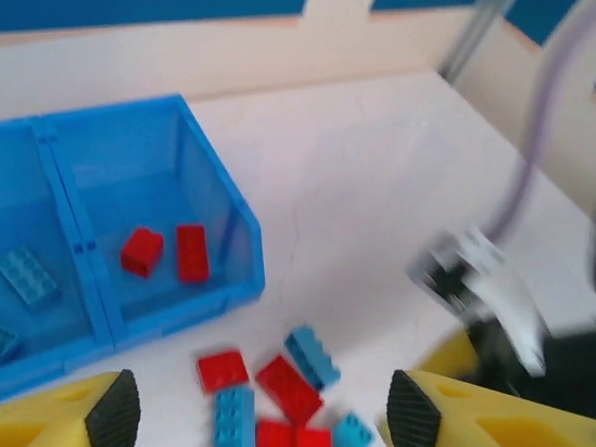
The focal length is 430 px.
Suppose the robot is aiming for the light blue brick at (235,403) but is positioned above the red lego at (140,255) by mistake. To fix this, should it move right or left?
a. left
b. right
=> b
Would the blue bin at (138,163) fit inside a box that only just holds the red lego at (140,255)?
a. no
b. yes
=> a
If this image had been mistakenly mirrored left-to-right, on which side of the light blue brick at (235,403) would the red lego at (140,255) appear, right or left?
a. right
b. left
=> a
When grasped by the same hand, would the light blue brick at (235,403) stick out less far from the fingers than the blue bin at (138,163)?
a. no
b. yes
=> b
Which border of the frame, left or right, lies nearest the blue bin at (138,163)?
a. left
b. right
=> a
Reading the photo as a north-up map, which of the light blue brick at (235,403) or the red lego at (140,255) would you reach first when walking in from its northern edge?
a. the red lego
b. the light blue brick
=> a
